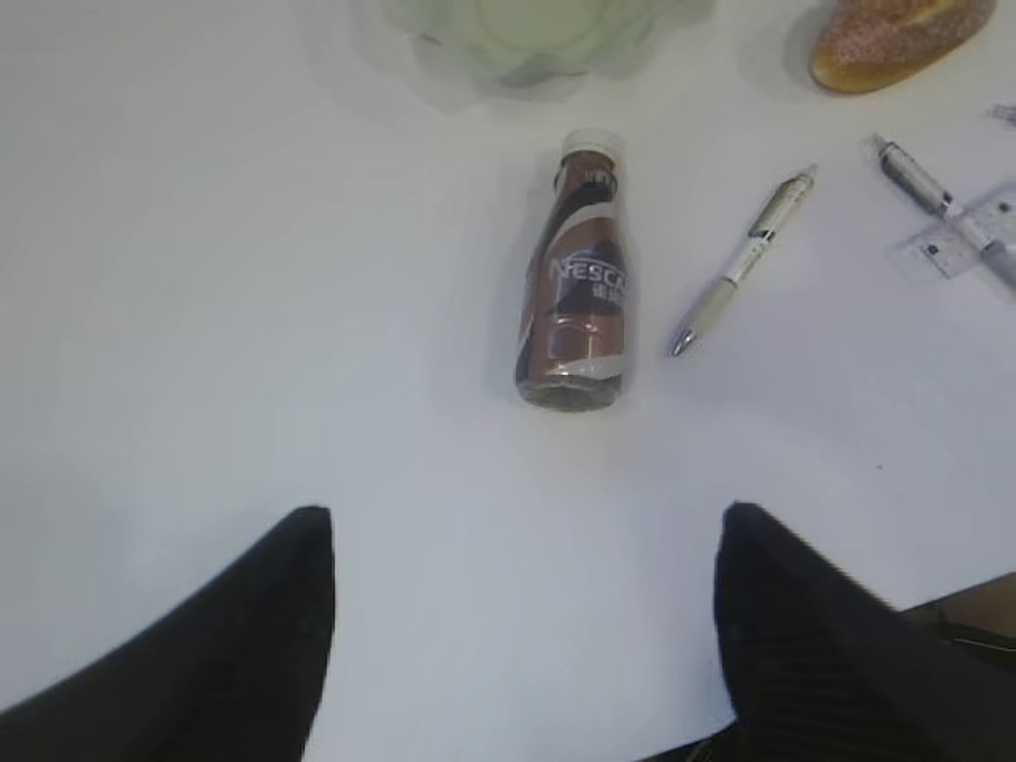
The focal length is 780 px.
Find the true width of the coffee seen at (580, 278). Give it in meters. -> Approximately 0.054 m
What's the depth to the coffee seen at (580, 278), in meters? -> Approximately 0.411 m
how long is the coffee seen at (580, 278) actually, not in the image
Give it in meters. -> Approximately 0.166 m
